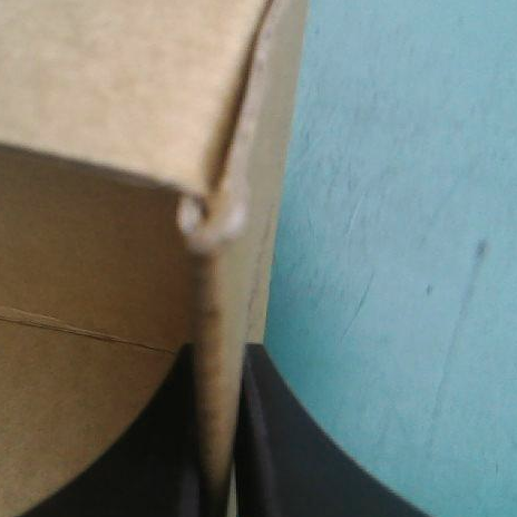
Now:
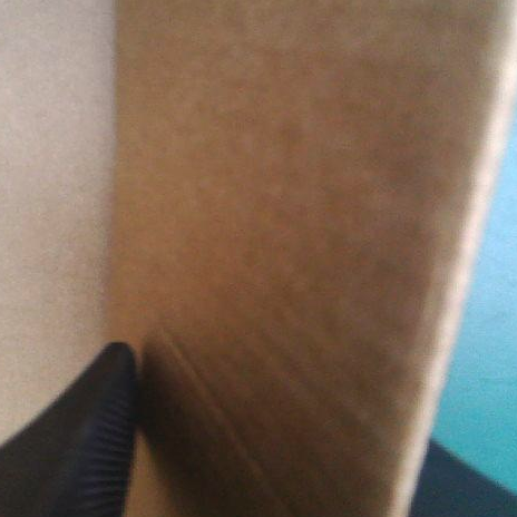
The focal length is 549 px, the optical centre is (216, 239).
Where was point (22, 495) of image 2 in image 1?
on the gripper
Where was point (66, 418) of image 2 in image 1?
on the gripper
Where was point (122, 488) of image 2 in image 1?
on the gripper
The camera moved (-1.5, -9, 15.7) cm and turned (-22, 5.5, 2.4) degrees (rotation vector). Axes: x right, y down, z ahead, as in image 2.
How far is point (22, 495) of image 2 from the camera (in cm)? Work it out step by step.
In image 1: it moves with the camera, so can't triangulate
Depth ≈ 6.6 cm
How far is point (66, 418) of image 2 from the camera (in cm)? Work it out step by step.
In image 1: it moves with the camera, so can't triangulate
Depth ≈ 8.6 cm
